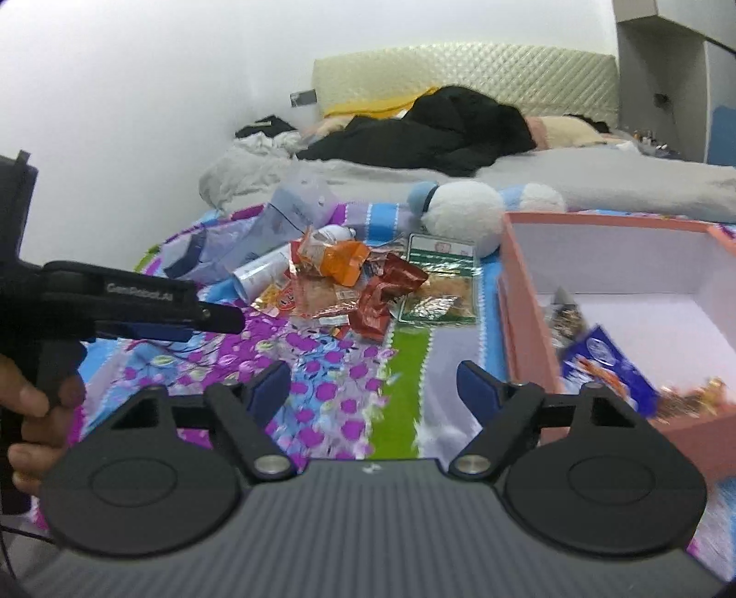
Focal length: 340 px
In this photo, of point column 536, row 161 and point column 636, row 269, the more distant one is point column 536, row 161.
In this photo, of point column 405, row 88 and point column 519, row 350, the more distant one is point column 405, row 88.
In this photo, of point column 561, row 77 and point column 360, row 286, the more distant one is point column 561, row 77.
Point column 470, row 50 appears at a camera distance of 1513 millimeters.
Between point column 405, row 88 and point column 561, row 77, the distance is 917 millimeters.
